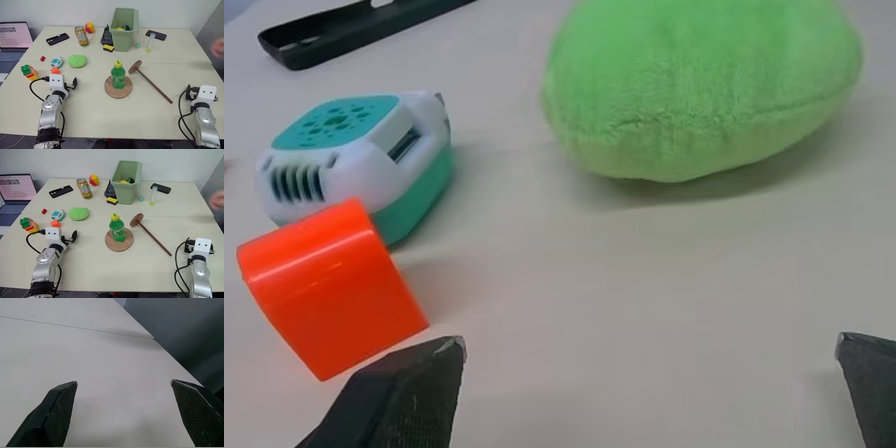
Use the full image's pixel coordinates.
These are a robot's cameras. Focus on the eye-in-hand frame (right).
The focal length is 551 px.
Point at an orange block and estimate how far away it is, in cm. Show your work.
Location: (332, 288)
Edges: (270, 320), (390, 257)
Size in pixels = √((390 − 270)² + (320 − 257)²) = 136 px
Actual size ≈ 3.2 cm
Distance from the camera = focal length × actual size / size in pixels = 551 × 3.2 / 136 = 13.0 cm
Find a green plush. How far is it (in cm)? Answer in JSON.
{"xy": [704, 66], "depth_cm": 14.4}
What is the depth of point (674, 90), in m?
0.144
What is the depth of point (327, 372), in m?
0.146
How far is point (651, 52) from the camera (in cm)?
14.7
